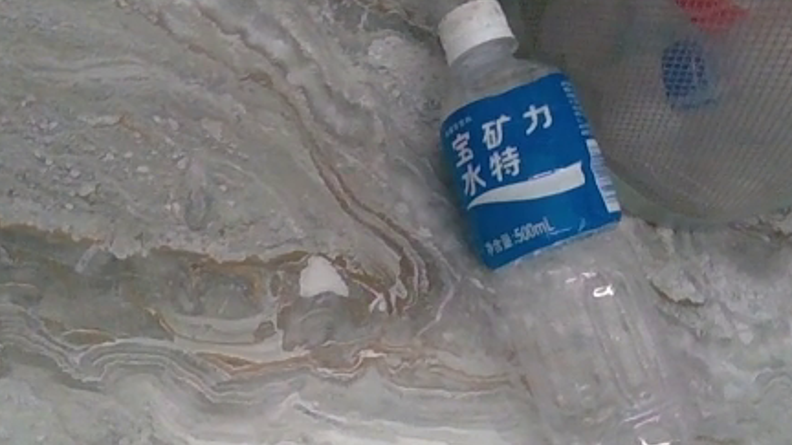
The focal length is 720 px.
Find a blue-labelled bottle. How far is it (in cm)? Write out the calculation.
Pixel: (578, 319)
Edges: (479, 257), (618, 211)
Size in the image = √((618 - 479)² + (257 - 211)²) = 146 px
Real size ≈ 6.1 cm
Distance from the camera = focal length × real size / size in the image = 720 × 6.1 / 146 = 30.1 cm
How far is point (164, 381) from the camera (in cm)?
26.3
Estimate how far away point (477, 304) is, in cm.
33.1
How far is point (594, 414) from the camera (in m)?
0.296
